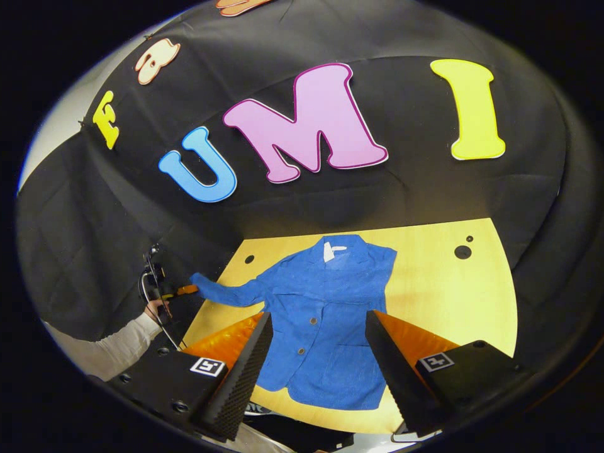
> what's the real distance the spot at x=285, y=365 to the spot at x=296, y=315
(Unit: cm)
19.1 centimeters.
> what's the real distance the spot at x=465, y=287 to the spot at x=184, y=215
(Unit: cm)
127.2 centimeters.
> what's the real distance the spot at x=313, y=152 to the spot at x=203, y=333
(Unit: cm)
88.7 centimeters.
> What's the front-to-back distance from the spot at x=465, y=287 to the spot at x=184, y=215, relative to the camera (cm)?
59.5 centimeters.
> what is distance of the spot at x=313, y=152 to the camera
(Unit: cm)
50.5 centimeters.
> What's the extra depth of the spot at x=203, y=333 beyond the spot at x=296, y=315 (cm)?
9.5 centimeters.
